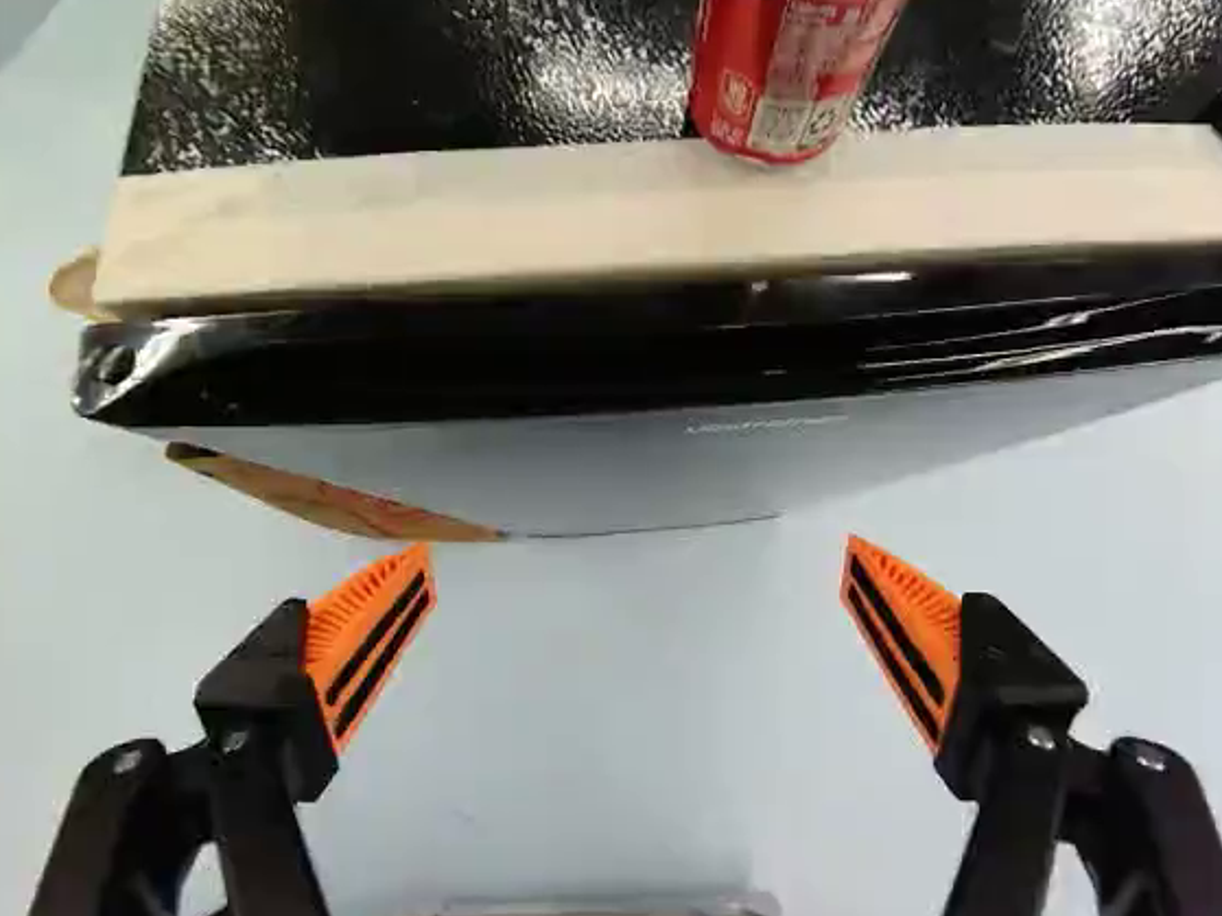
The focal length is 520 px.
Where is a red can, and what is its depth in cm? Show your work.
Location: (814, 20)
Endpoints: (700, 8), (891, 31)
Size in pixels = √((891 - 700)² + (31 - 8)²) = 192 px
Actual size ≈ 5.4 cm
Depth = focal length × actual size / size in pixels = 520 × 5.4 / 192 = 14.6 cm
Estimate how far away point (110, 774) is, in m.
0.10
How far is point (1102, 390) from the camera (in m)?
0.23
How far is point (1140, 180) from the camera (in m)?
0.19
